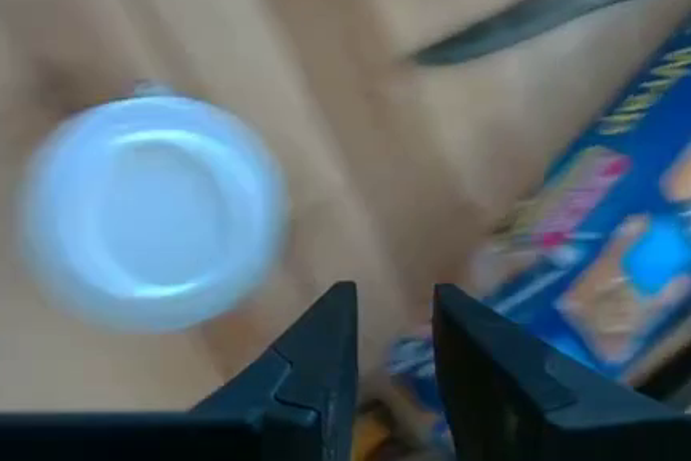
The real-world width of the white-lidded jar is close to 9.6 centimeters.
